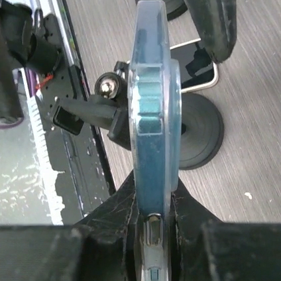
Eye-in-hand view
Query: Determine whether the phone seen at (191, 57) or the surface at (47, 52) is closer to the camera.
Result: the phone seen at (191, 57)
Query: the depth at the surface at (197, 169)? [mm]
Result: The surface at (197, 169) sits about 403 millimeters away.
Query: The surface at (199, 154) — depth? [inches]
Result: Roughly 15.3 inches from the viewpoint.
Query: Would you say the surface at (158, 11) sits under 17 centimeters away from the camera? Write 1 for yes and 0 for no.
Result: 1
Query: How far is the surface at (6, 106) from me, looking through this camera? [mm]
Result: About 93 millimeters from the camera.
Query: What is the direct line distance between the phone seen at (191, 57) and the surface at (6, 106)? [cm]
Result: Somewhere around 36.8 centimeters.
